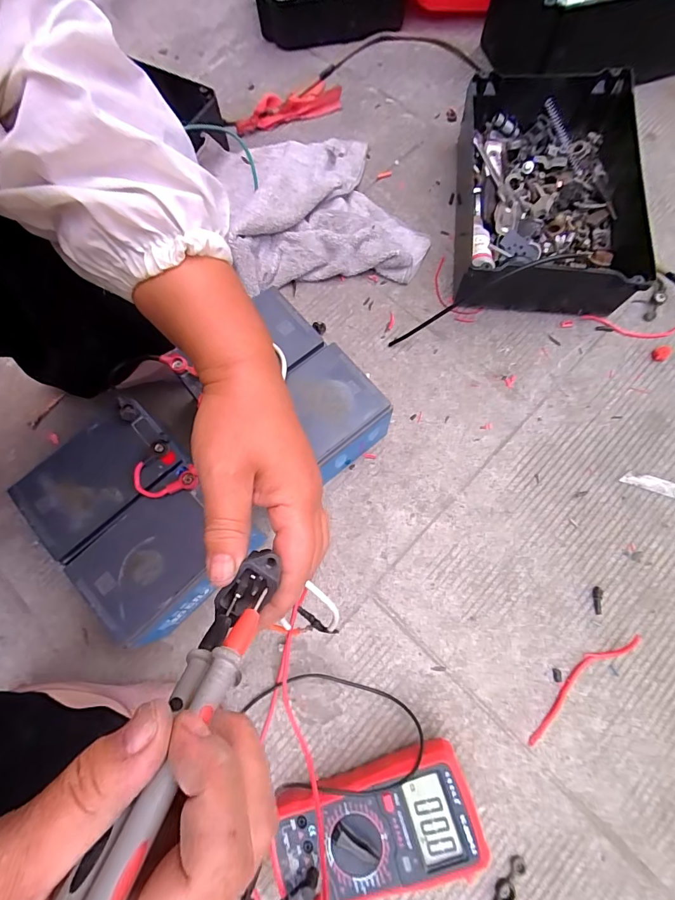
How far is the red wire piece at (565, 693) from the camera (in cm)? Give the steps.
Endpoints: (527, 743), (638, 635)
Real size: about 16.4 cm
Size in pixels = sqrt((638 - 527)^2 + (743 - 635)^2) = 155 px
Focal length: about 410 px
Distance from the camera = focal length * real size / size in pixels = 410 * 16.4 / 155 = 43.4 cm
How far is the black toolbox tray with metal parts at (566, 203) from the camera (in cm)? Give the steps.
Endpoints: (555, 76), (555, 313)
Real size: about 32.8 cm
Size in pixels = 313 - 76 = 237 px
Distance from the camera = focal length * real size / size in pixels = 410 * 32.8 / 237 = 56.7 cm
